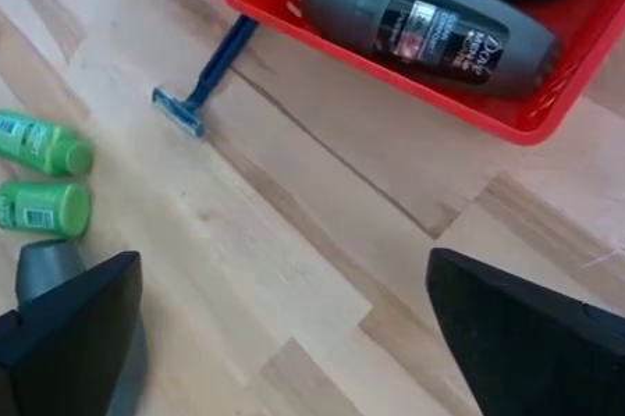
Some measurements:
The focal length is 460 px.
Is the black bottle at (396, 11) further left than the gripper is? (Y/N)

N

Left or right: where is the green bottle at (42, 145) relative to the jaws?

For the green bottle at (42, 145), it's left.

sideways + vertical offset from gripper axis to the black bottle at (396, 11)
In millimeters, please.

You'd move 50 millimeters to the right and 63 millimeters up.

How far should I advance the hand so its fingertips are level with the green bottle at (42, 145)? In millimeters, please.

About 211 millimeters along the axis.

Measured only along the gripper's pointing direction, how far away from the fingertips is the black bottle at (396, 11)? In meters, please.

0.111 meters ahead.

